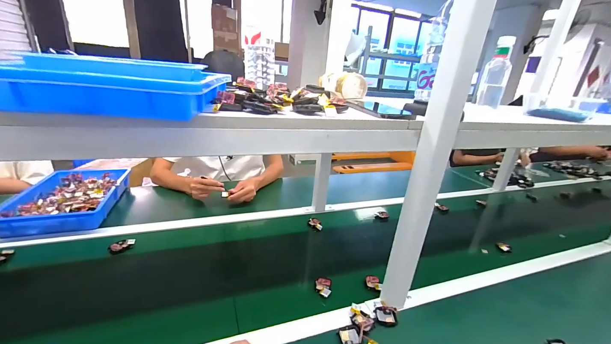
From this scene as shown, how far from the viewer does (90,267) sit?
0.608 meters

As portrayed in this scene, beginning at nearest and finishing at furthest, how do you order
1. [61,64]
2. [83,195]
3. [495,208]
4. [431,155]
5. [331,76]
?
[61,64] < [431,155] < [331,76] < [83,195] < [495,208]

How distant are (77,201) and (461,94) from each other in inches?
40.66

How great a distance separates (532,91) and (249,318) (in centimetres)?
127.1

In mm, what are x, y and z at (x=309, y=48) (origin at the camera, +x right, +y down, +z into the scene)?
(40, -1111, 2347)

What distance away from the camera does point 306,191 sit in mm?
1208

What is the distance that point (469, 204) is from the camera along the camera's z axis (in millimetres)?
1399

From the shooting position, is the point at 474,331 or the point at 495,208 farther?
the point at 495,208

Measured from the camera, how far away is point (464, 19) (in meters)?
0.374

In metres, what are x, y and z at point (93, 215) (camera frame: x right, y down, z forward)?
(-0.594, 0.121, 0.729)

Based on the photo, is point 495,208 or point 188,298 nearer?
point 188,298

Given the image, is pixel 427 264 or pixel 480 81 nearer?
pixel 480 81

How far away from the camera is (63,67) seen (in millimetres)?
257

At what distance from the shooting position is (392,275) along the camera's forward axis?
1.844 ft

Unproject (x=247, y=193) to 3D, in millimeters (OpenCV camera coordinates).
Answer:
(-206, 76, 918)

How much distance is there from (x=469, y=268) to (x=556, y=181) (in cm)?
68.9

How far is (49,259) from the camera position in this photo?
0.598 metres

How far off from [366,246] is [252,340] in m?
0.441

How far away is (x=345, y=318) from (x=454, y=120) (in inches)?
17.01

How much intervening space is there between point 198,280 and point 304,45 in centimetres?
225.5

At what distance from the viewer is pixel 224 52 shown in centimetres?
85.6

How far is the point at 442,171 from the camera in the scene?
0.458m

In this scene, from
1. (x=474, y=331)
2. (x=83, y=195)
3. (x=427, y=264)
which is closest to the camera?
(x=474, y=331)
